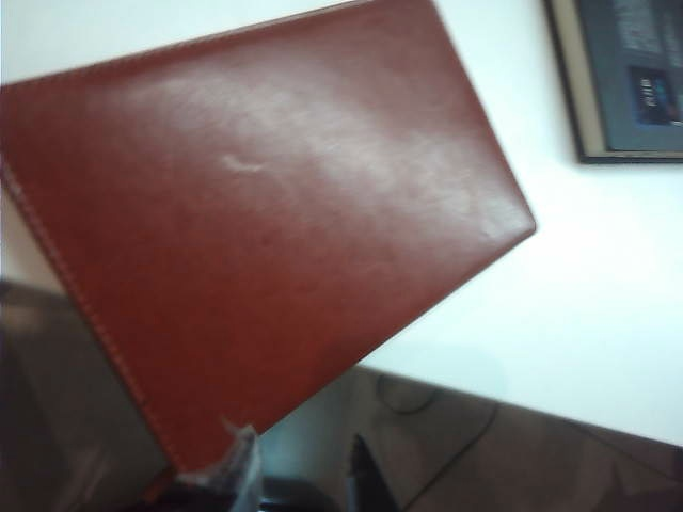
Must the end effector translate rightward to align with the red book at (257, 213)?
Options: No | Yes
No

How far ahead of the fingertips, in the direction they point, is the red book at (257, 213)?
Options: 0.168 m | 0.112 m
0.112 m

